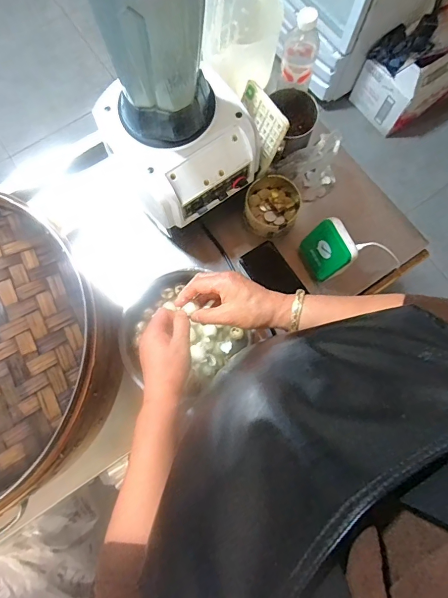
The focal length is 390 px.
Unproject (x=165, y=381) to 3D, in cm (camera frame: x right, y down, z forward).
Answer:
(-7.3, 10.0, 48.3)

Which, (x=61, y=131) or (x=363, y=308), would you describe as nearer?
(x=363, y=308)

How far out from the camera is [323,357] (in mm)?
345

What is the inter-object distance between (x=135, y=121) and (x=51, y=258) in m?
0.25

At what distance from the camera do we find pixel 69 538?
83.9 cm

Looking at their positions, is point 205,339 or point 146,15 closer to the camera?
point 146,15

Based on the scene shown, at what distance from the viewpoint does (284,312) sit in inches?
19.38

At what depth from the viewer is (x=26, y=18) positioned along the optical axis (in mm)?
1984

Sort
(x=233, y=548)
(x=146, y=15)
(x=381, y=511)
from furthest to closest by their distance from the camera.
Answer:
1. (x=146, y=15)
2. (x=233, y=548)
3. (x=381, y=511)

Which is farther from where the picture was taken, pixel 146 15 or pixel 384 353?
pixel 146 15

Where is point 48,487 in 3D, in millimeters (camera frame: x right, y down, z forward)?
(-342, 364, 769)

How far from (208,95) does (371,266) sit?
44.4 centimetres

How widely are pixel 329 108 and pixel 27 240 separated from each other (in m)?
1.76

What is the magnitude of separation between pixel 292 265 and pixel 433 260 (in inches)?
46.09

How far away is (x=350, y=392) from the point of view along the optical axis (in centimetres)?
29.6

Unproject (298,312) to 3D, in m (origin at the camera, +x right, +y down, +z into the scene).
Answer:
(0.091, 0.015, 0.489)

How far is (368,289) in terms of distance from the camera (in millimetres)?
800

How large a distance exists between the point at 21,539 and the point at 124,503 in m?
0.53

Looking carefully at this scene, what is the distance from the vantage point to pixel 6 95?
1.85 metres

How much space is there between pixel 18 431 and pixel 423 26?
2121mm

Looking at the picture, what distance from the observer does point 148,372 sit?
1.615ft

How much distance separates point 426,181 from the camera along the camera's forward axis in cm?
177.0

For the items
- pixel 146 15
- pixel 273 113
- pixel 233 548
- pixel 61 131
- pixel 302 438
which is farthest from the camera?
pixel 61 131
